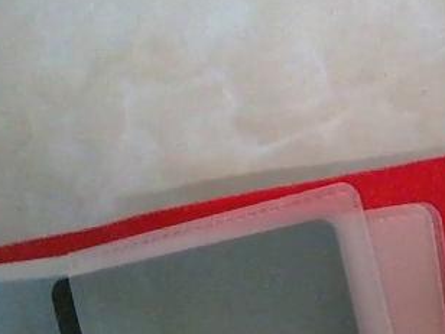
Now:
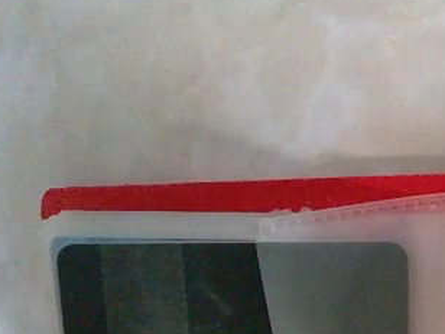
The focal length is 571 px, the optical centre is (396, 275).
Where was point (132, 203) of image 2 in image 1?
out of view
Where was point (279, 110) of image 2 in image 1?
[94, 162]
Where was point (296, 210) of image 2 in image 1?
[110, 243]
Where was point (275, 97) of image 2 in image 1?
[90, 152]
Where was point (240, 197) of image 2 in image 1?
[67, 239]
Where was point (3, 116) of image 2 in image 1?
out of view
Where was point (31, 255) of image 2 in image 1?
out of view
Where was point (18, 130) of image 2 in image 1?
out of view
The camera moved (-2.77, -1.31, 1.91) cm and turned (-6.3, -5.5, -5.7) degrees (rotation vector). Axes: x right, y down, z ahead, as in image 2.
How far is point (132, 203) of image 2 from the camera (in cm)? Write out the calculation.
Match in image 1: out of view, so can't triangulate
Depth by eye ≈ 12.0 cm
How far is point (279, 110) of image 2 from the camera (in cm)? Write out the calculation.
Match in image 1: (94, 162)
Lens distortion: small
With the camera's turn undone = (94, 162) rotated by (6.3, 5.5, 5.7) degrees = (168, 75)
Disparity in x = 168 - 279 = -111 px
Pixels from centre = 168 - 396 = -228 px
Depth = (focal length · move right - pixels from centre · move ahead) / disparity = (571 · (-2.77) - (-228) · 1.91) / (-111) = (-1581.67 - (-435.48)) / (-111) = -1146.19 / (-111) = 10.3 cm
